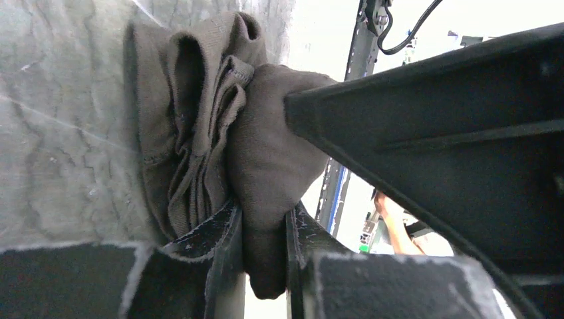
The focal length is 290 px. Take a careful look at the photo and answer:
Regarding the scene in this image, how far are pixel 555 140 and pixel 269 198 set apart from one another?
0.09m

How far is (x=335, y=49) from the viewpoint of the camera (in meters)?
0.24

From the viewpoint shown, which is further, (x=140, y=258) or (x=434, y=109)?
(x=434, y=109)

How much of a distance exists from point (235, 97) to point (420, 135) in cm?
6.6

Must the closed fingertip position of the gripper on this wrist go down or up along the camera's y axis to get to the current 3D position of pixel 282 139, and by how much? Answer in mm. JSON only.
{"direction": "up", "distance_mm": 26}

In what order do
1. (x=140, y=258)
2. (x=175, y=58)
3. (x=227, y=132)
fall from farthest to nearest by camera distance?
(x=227, y=132)
(x=175, y=58)
(x=140, y=258)

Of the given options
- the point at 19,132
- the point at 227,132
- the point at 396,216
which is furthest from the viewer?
the point at 396,216

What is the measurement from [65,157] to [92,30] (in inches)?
1.30

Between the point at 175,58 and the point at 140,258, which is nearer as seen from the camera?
the point at 140,258

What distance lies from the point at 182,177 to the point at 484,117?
99mm

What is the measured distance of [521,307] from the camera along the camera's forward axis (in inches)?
2.95

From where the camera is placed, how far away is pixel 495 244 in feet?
0.27

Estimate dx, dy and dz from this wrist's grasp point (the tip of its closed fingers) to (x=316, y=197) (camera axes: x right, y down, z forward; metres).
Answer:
(0.042, 0.020, 0.148)

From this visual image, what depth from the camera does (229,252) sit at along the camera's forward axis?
0.230ft

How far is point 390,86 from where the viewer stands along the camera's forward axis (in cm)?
9.0

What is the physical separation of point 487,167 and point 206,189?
9.2 centimetres

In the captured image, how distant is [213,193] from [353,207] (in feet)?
1.47

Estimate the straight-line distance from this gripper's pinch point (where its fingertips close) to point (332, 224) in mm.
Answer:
248

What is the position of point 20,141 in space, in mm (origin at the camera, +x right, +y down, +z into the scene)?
(-58, -4, 64)

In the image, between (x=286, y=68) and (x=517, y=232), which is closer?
(x=517, y=232)

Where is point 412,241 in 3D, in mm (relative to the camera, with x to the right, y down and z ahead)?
(445, 274, 973)

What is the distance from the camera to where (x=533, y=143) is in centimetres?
7.8

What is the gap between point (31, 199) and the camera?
0.223 feet

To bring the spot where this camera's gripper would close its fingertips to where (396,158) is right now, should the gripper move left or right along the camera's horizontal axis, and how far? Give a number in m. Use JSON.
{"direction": "right", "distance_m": 0.043}

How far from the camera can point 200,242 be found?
0.08 metres

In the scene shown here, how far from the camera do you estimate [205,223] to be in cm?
9.6

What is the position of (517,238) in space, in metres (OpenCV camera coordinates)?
(0.068, 0.022, 0.081)
